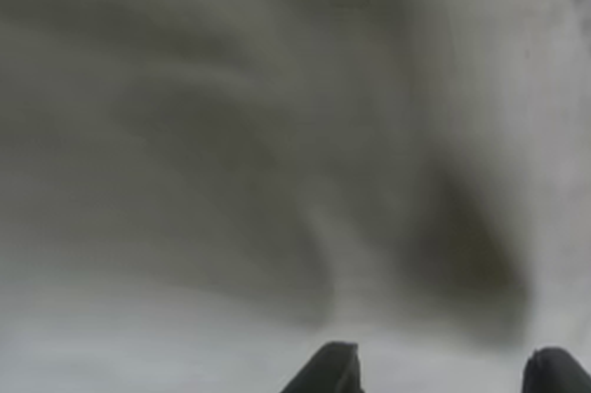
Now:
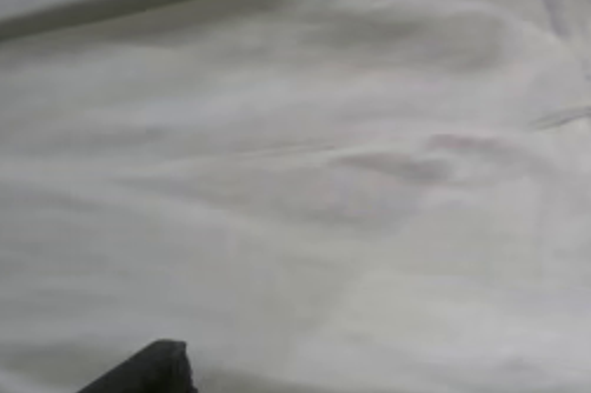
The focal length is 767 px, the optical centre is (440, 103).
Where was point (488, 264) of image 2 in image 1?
out of view
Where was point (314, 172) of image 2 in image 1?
[146, 345]
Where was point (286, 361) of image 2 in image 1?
out of view
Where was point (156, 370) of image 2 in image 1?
on the gripper
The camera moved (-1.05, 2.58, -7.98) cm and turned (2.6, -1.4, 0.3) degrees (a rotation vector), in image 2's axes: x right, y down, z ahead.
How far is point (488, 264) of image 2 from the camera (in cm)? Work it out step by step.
Same point in image 1: out of view, so can't triangulate
Estimated depth ~ 20.4 cm
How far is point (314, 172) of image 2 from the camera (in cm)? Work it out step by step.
Same point in image 1: (146, 345)
Lens distortion: small
With the camera's turn undone = (146, 345) rotated by (-2.6, 1.4, -0.3) degrees = (164, 383)
Disparity in y = 383 - 172 = 211 px
Pixels from centre = 383 - 103 = 280 px
Depth = (focal length * move down - pixels from centre * move ahead) / disparity = (767 * 2.58 - 280 * (-7.98)) / 211 = (1978.86 - (-2234.4)) / 211 = 4213.26 / 211 = 20.0 cm
